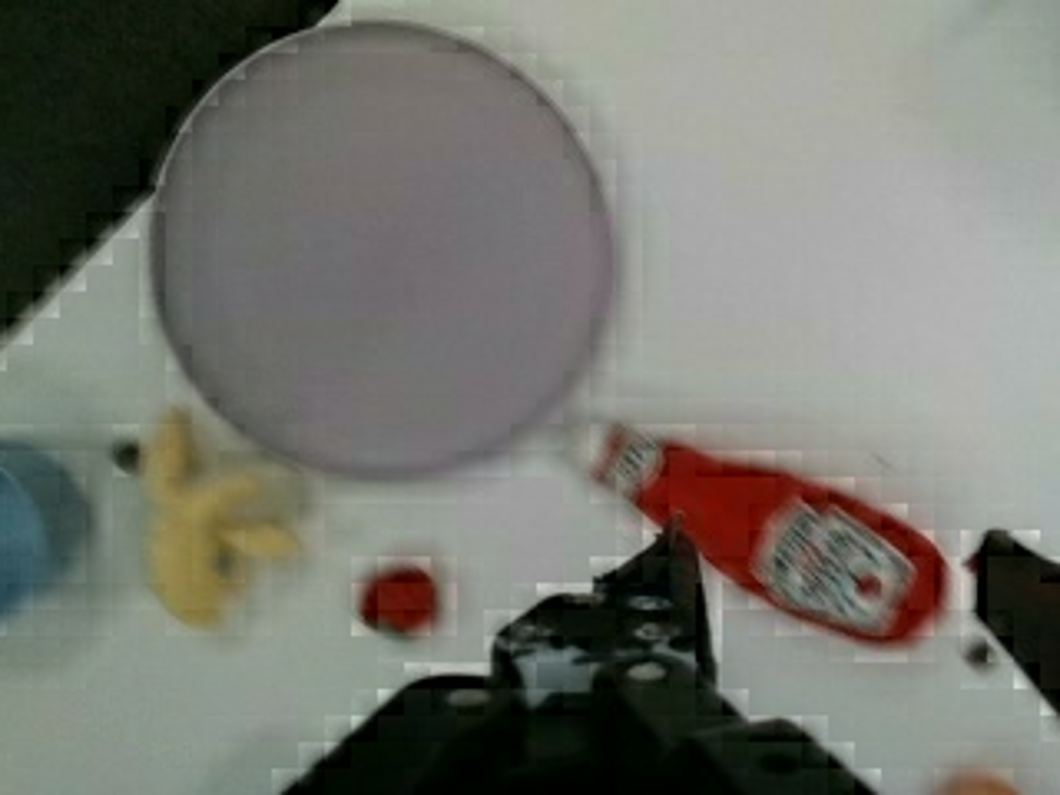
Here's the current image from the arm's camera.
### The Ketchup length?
About 20 cm.

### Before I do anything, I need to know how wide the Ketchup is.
About 6 cm.

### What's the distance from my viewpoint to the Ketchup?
About 55 cm.

